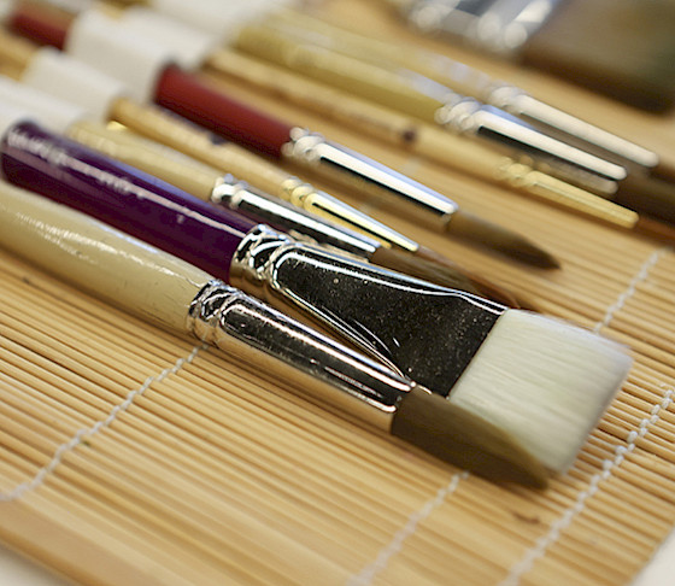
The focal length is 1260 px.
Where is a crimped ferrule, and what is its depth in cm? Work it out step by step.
Position in the image: (368, 305)
Edge pixels: (235, 255), (476, 349)
Span in pixels = √((476 - 235)² + (349 - 255)²) = 259 px
Real span ≈ 4.6 cm
Depth = focal length · real span / span in pixels = 1260 · 4.6 / 259 = 22.4 cm
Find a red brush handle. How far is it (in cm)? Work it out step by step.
Position in the image: (172, 91)
Edge pixels: (13, 11), (283, 144)
Span in pixels = √((283 - 13)² + (144 - 11)²) = 301 px
Real span ≈ 6.7 cm
Depth = focal length · real span / span in pixels = 1260 · 6.7 / 301 = 28.0 cm
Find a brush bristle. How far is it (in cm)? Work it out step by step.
Position in the image: (543, 382)
Edge pixels: (463, 375), (615, 392)
Span in pixels = √((615 - 463)² + (392 - 375)²) = 153 px
Real span ≈ 2.5 cm
Depth = focal length · real span / span in pixels = 1260 · 2.5 / 153 = 20.6 cm
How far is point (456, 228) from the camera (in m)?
0.254
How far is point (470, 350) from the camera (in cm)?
21.5
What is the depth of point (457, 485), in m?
0.211
